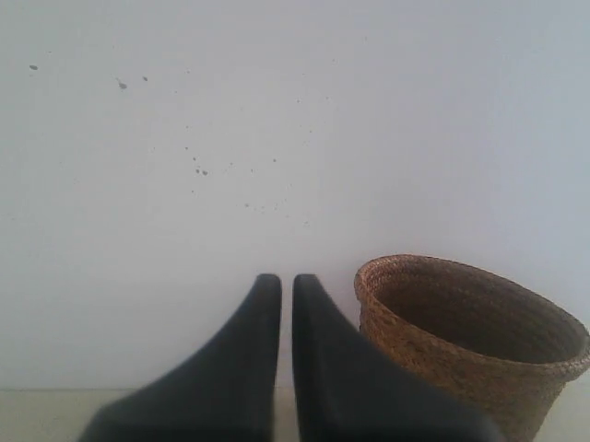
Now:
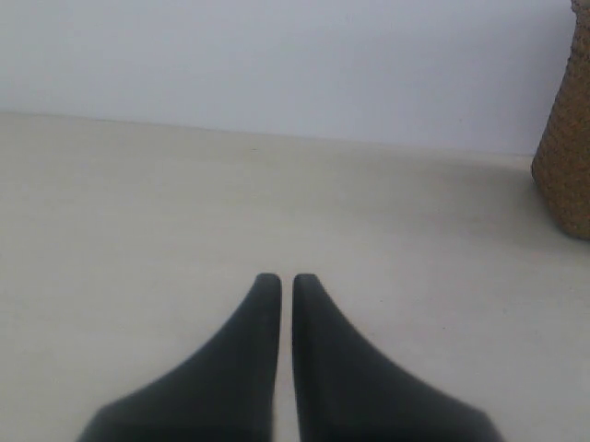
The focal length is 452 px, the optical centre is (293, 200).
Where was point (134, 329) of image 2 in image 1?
out of view
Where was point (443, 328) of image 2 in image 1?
out of view
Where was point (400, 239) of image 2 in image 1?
out of view
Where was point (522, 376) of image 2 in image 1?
out of view
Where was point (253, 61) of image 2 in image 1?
[67, 317]
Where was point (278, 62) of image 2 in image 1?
[97, 317]
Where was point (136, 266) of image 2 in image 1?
out of view
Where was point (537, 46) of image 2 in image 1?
[341, 296]
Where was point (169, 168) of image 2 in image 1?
out of view
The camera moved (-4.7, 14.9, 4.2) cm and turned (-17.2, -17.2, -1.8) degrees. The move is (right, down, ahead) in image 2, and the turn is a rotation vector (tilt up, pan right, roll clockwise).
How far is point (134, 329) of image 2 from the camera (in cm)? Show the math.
In image 1: out of view, so can't triangulate
Depth ~ 35.6 cm
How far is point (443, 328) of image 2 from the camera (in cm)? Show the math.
In image 1: out of view, so can't triangulate
Depth ~ 37.4 cm
